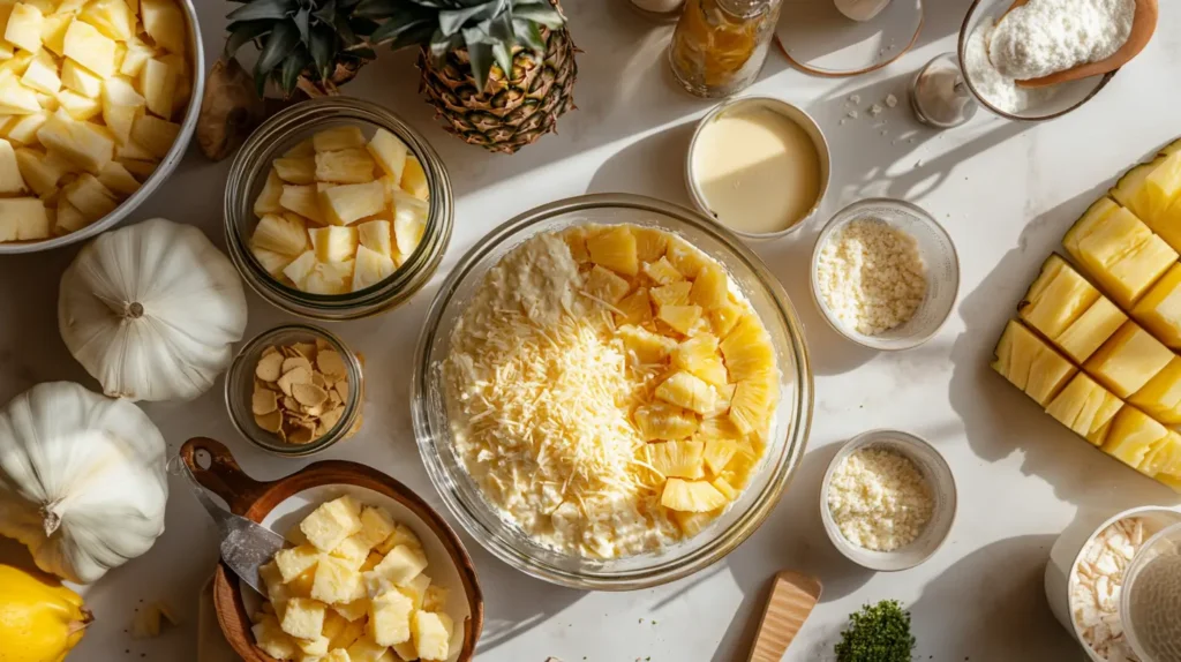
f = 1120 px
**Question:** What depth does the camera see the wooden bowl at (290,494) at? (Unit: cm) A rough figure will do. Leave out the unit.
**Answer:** 67

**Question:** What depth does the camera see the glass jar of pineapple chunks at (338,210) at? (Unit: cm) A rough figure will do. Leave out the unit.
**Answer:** 64

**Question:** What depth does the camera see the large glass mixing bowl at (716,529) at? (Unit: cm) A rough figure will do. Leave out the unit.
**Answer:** 65

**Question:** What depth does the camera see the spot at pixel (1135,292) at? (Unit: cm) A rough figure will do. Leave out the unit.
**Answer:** 68

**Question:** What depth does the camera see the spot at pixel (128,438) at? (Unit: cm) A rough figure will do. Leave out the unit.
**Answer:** 65

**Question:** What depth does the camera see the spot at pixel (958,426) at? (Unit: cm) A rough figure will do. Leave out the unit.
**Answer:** 71

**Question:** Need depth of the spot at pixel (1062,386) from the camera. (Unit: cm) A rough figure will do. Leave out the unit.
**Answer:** 70

